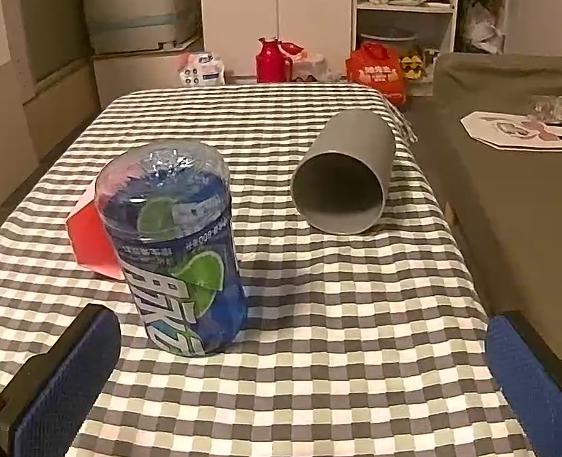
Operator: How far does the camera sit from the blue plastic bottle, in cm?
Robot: Roughly 20.0 centimetres.
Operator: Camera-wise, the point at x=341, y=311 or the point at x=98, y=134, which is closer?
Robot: That would be the point at x=341, y=311.
